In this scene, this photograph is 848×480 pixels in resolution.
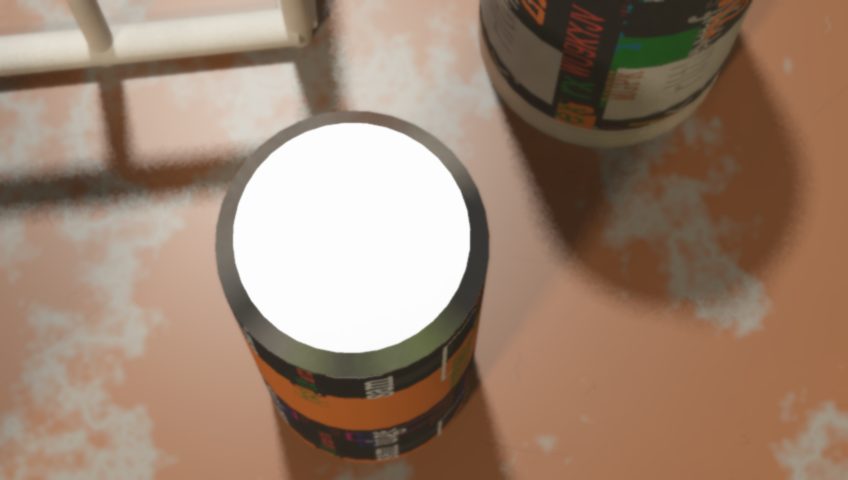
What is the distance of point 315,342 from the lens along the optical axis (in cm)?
36.2

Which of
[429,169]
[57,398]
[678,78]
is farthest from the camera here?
[57,398]

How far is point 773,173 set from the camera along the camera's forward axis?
51.0cm

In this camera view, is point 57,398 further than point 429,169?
Yes

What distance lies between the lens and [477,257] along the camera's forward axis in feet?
1.207

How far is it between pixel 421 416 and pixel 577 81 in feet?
0.299

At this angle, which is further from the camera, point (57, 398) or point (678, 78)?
point (57, 398)

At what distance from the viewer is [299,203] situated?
14.51 inches

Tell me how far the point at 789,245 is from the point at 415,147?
16.7 centimetres

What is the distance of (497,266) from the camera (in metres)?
0.503

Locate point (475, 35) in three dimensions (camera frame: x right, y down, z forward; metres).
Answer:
(0.014, -0.055, 0.519)

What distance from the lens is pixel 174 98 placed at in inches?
20.24

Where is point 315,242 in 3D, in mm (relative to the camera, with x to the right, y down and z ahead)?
(-21, 0, 367)

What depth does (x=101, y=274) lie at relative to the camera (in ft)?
1.648

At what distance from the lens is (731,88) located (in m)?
0.515

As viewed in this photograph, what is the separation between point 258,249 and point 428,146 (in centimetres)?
3.8

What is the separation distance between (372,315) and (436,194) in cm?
2.7

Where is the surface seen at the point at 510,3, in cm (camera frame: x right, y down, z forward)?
(2.0, -5.5, 44.9)

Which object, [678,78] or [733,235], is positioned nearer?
[678,78]

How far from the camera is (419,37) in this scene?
1.701 feet

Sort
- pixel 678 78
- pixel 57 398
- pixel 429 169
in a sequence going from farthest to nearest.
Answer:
pixel 57 398
pixel 678 78
pixel 429 169

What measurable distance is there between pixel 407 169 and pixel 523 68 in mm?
115

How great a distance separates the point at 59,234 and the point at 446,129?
4.16 inches
